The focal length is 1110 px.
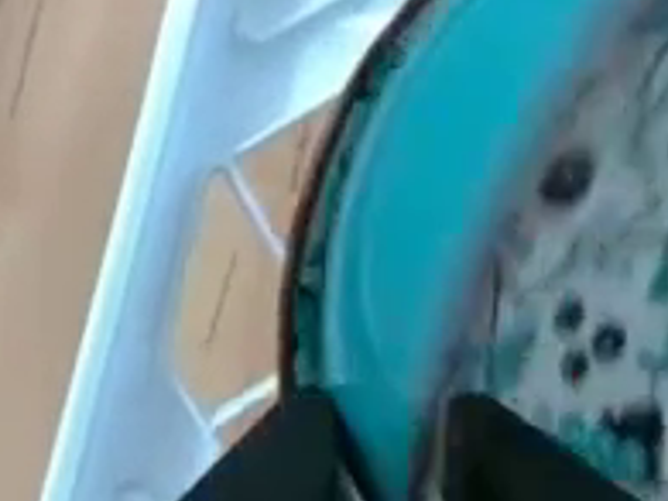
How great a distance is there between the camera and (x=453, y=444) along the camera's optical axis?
9.6 centimetres

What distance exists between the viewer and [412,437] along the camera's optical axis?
0.299 feet

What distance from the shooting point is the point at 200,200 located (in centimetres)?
17.3

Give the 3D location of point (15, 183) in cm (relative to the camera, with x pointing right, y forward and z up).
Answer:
(-9.1, 31.4, 1.9)

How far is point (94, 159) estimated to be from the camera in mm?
319

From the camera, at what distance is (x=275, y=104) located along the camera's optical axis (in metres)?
0.175

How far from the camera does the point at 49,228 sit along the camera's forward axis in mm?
316

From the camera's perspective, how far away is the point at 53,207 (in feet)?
1.038

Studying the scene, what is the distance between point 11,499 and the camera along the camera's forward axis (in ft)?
1.028

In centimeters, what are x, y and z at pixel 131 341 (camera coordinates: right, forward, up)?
(-3.2, 17.3, -1.4)

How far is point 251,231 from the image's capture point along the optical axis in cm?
32.6

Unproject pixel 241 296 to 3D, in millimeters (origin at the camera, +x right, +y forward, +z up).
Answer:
(-27, 326, -14)
